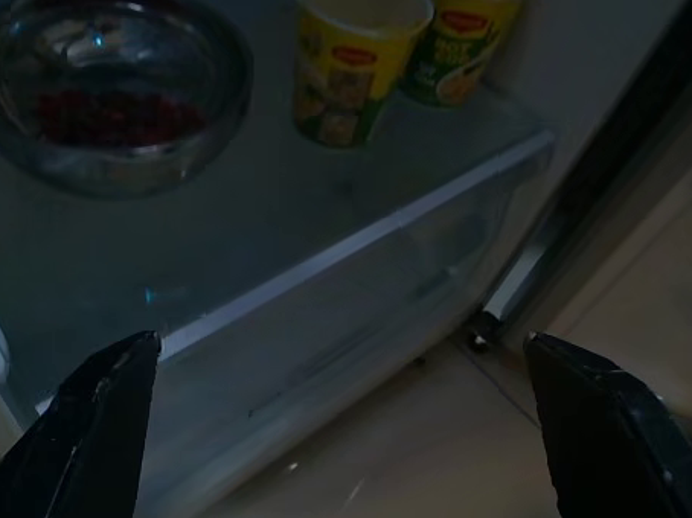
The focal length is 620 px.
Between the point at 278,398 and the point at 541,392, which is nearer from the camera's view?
the point at 541,392

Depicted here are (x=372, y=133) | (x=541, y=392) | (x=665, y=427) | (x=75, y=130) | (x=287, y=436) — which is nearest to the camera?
(x=665, y=427)

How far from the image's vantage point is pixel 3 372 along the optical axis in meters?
0.28

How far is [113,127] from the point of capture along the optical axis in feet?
1.23

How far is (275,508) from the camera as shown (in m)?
0.59

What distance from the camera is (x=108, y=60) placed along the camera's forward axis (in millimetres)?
393

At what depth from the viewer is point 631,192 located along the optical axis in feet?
1.64

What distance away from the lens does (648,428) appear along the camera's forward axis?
0.250ft

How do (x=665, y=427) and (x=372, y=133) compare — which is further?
(x=372, y=133)

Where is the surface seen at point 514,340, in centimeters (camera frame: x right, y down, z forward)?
(18.8, 9.1, 69.6)

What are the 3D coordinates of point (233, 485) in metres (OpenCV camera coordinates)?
(-0.104, 0.208, 0.549)

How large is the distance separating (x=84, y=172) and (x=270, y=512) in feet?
1.31

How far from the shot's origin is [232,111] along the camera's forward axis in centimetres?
36.8

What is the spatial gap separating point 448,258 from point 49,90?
367 millimetres

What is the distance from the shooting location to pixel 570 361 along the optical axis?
0.302 feet

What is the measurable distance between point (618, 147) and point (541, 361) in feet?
1.49

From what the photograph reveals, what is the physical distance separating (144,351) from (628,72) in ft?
1.51

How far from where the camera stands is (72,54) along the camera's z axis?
0.38m

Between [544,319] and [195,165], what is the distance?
16.78 inches

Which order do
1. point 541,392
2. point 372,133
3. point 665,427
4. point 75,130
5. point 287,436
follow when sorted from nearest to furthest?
point 665,427 < point 541,392 < point 75,130 < point 372,133 < point 287,436

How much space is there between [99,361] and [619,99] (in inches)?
19.07

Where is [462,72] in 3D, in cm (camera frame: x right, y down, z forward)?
(8.8, -14.2, 47.6)

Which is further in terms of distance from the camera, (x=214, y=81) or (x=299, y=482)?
(x=299, y=482)
